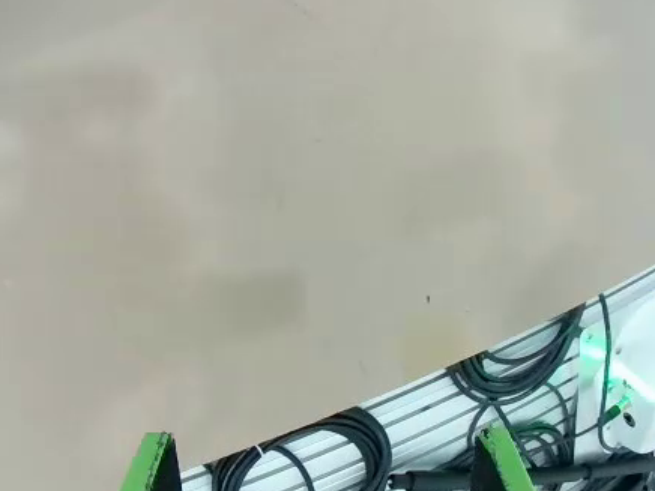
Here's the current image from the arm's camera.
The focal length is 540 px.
What's the z-distance of point (562, 237) from the camera, in centimeters? -> The depth at point (562, 237) is 33.2 centimeters.
Report the depth value at point (104, 479). Use centimeters. -> From the lens, point (104, 479) is about 27.1 centimeters away.
How far apart are point (138, 323) and point (104, 479) in real space, point to point, in centimeters? -> The Euclidean distance from point (138, 323) to point (104, 479) measures 10.2 centimeters.
Tell me how far into the scene point (102, 422) sits, measured from the camera. Use centimeters. -> Point (102, 422) appears at a camera distance of 26.3 centimeters.
Need depth of point (99, 209) from the camera. Use centimeters. -> Point (99, 209) is at a depth of 23.5 centimeters.
Say the depth of point (269, 149). Use centimeters. -> From the viewpoint of this photo, point (269, 149) is 25.5 centimeters away.
